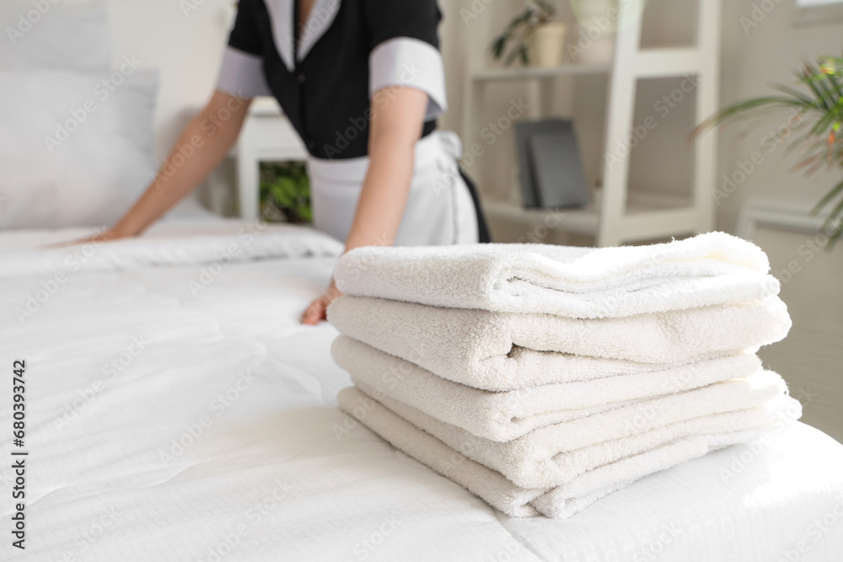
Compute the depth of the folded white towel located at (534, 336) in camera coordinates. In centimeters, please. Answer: I'd say 89.1 centimeters.
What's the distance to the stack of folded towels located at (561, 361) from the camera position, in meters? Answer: Close to 0.907 meters.
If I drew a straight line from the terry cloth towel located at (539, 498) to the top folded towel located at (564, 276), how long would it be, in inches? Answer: 7.2 inches
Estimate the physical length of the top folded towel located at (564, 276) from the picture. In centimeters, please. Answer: It comes to about 36.9 centimeters.
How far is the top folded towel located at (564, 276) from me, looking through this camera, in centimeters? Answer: Its depth is about 90.8 centimeters.
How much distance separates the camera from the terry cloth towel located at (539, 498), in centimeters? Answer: 91.5 centimeters from the camera.
